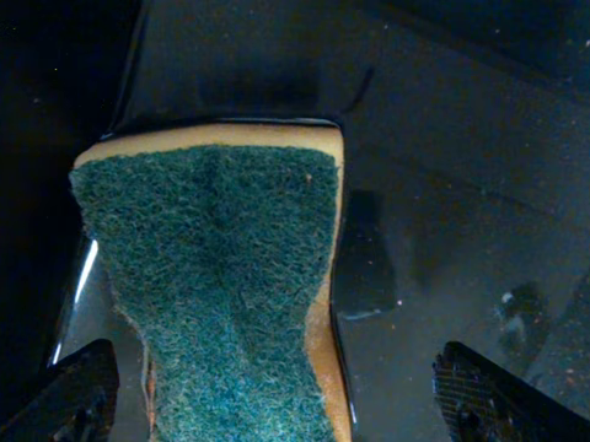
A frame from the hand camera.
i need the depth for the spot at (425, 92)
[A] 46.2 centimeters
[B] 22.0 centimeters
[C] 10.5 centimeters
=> [C] 10.5 centimeters
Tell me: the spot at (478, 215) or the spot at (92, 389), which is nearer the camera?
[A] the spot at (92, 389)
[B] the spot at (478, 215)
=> [A] the spot at (92, 389)
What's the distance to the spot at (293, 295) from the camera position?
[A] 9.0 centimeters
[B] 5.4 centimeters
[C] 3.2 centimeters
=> [A] 9.0 centimeters
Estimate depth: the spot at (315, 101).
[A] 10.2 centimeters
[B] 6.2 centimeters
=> [A] 10.2 centimeters
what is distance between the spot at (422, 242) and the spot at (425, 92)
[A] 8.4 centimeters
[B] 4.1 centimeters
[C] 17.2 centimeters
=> [B] 4.1 centimeters
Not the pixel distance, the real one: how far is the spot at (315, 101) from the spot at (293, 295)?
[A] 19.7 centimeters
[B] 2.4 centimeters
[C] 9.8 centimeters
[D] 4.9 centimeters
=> [D] 4.9 centimeters
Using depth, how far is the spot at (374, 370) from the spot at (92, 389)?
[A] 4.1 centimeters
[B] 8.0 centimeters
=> [B] 8.0 centimeters
